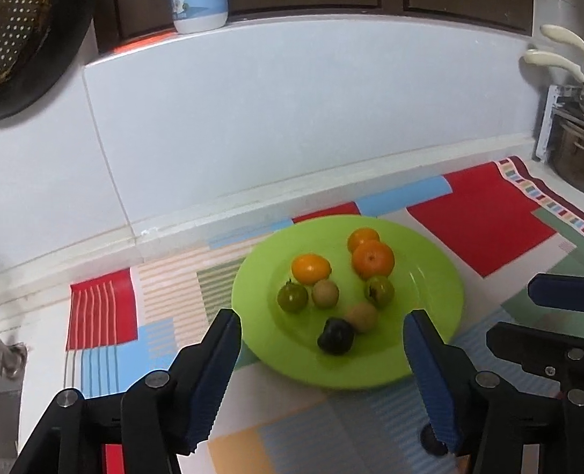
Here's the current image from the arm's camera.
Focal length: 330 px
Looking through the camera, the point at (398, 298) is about 29.7 centimeters away.
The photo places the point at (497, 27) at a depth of 41.9 centimeters.
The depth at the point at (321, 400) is 23.2 centimeters.
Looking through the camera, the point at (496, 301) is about 28.2 centimeters away.
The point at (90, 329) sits 29.4 centimeters from the camera.
